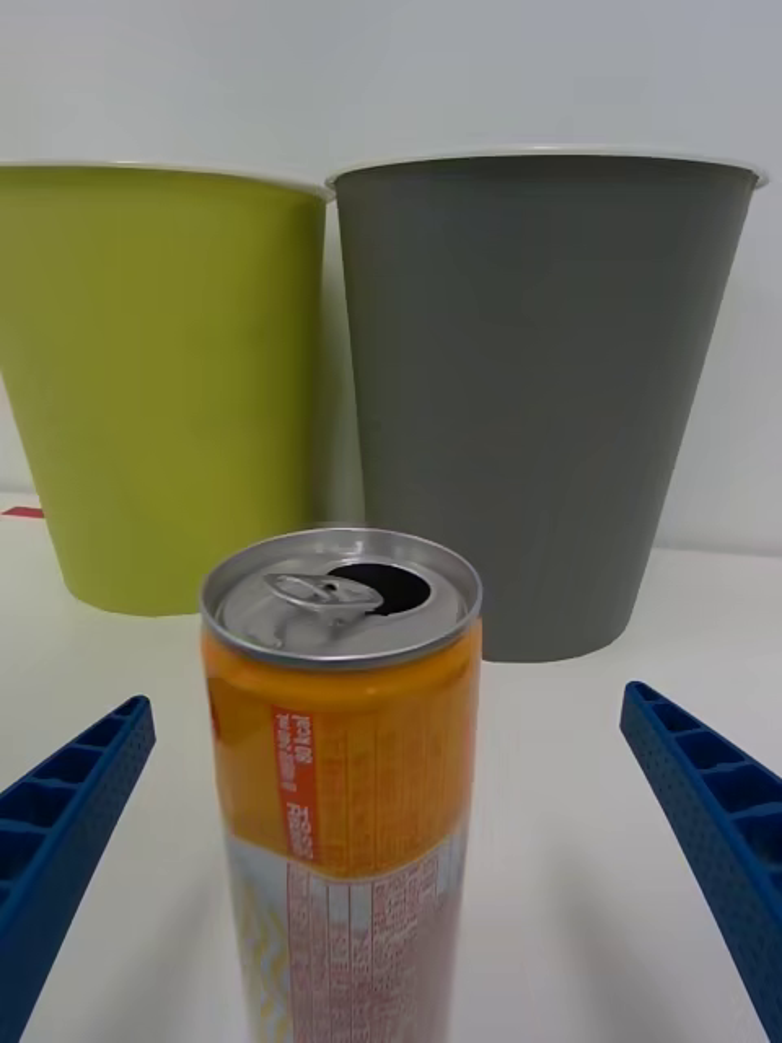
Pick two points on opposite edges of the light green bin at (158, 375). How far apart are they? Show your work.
Actual size ≈ 22.8 cm
Opposite edges: (153, 613), (164, 170)
Size in the image = √((164 - 153)² + (613 - 170)²) = 443 px
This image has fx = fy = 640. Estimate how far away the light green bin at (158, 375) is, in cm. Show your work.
Distance from the camera = focal length · actual size / size in the image = 640 · 22.8 / 443 = 32.9 cm
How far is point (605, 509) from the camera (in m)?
0.300
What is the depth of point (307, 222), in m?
0.330
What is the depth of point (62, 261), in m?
0.280
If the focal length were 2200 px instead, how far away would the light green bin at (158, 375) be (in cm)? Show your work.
Distance from the camera = focal length · actual size / size in the image = 2200 · 22.8 / 443 = 113.2 cm
